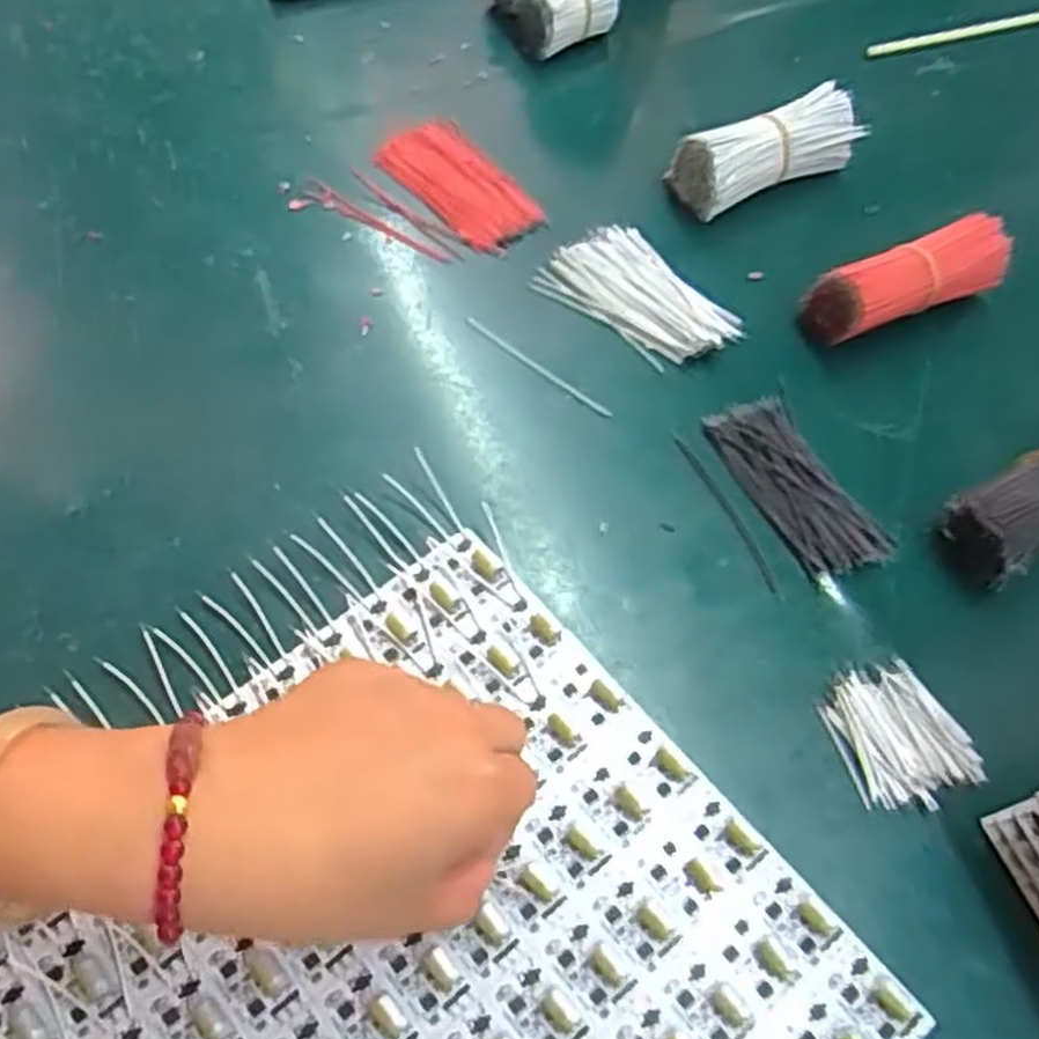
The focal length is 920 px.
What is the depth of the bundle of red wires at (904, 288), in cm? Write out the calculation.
Edge pixels: (798, 323), (1012, 239)
Real span ≈ 10.6 cm
Apparent span = √((1012 - 798)² + (323 - 239)²) = 230 px
Distance = focal length × real span / apparent span = 920 × 10.6 / 230 = 42.4 cm
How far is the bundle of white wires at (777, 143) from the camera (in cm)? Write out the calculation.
Edge pixels: (667, 190), (856, 115)
Real span ≈ 10.0 cm
Apparent span = √((856 - 667)² + (190 - 115)²) = 203 px
Distance = focal length × real span / apparent span = 920 × 10.0 / 203 = 45.3 cm
